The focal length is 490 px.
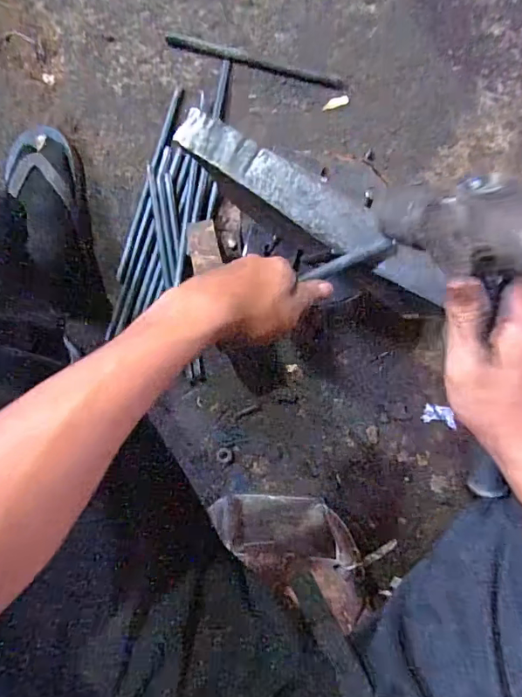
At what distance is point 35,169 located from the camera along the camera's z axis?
26.96 inches

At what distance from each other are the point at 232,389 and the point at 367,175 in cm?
38.6

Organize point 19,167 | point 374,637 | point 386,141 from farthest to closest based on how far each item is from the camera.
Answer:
point 386,141 > point 19,167 > point 374,637

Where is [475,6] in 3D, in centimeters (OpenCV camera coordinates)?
(34.6, -55.2, 78.5)

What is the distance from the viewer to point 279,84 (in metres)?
0.767

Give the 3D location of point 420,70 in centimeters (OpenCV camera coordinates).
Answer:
(25.7, -44.8, 78.3)

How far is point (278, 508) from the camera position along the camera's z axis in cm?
77.2

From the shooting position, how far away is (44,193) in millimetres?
694

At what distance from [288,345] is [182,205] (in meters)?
0.273

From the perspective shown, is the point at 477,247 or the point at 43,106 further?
the point at 43,106

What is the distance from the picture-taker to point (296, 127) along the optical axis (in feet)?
2.518

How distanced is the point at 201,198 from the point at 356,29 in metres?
0.369

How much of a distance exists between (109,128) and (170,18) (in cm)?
19.3

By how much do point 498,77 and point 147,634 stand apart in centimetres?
91.8

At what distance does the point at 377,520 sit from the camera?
819 mm

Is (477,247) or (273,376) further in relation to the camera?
(273,376)

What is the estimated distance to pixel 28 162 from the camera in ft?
2.248

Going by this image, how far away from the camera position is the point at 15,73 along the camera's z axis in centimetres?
74.1

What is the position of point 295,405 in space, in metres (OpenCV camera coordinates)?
(0.058, 0.095, 0.810)

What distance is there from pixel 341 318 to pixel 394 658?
1.641 ft

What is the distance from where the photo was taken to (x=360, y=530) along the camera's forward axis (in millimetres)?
815

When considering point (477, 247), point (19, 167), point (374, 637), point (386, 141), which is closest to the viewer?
point (477, 247)

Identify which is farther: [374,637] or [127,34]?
[127,34]
